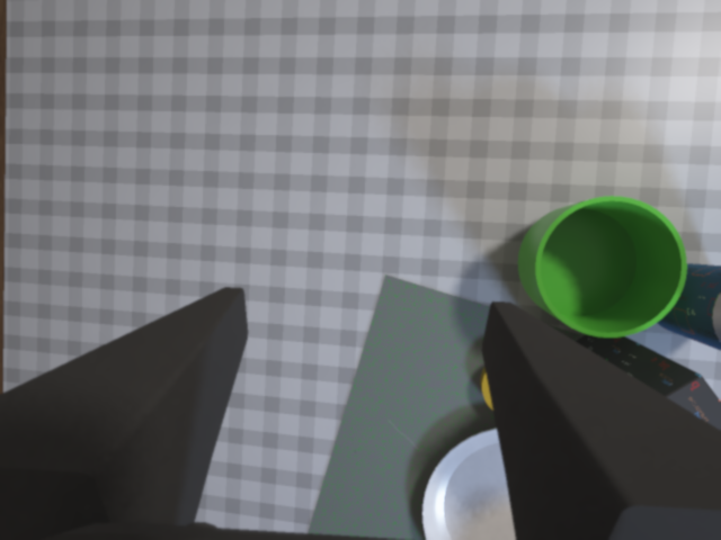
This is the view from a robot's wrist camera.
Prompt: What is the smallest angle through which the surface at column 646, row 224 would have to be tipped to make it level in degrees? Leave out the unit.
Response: 90

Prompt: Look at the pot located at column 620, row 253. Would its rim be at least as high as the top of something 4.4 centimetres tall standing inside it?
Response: yes

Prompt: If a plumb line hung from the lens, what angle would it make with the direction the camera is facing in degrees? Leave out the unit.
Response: 10

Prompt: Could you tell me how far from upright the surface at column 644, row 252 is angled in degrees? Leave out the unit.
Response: 0

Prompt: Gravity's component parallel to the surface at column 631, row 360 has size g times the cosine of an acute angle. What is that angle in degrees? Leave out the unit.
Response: 0

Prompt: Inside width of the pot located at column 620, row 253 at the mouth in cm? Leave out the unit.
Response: 10.3

